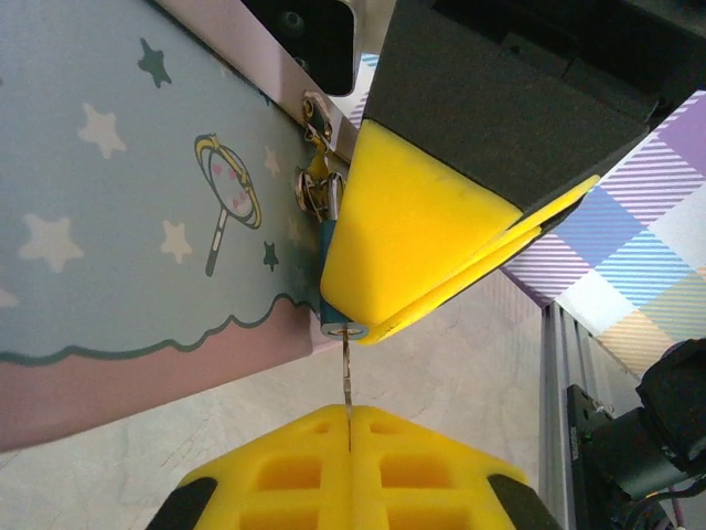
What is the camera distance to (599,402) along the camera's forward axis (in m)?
0.486

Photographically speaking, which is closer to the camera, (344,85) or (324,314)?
(324,314)

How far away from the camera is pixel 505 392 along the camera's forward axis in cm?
40.4

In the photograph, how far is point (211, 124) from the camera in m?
0.074

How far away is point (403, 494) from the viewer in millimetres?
60

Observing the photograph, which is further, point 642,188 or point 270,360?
point 642,188

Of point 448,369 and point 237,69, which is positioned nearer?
point 237,69

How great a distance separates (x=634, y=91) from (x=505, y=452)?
1.047ft

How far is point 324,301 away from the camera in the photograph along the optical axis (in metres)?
0.095

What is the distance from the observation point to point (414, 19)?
88mm

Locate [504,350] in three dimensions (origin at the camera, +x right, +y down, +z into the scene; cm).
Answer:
(16.8, 9.0, 46.0)

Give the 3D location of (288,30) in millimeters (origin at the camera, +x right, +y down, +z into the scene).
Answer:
(-19, -76, 139)

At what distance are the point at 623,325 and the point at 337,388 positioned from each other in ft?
1.877

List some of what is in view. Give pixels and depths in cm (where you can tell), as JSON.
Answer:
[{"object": "tin", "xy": [134, 221], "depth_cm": 5.7}, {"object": "padlock", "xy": [328, 252]}, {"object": "key", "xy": [348, 377]}]

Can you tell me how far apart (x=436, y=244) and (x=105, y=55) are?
0.059 meters

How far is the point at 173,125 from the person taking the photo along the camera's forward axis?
0.215 feet

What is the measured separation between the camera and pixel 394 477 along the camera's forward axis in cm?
7.3
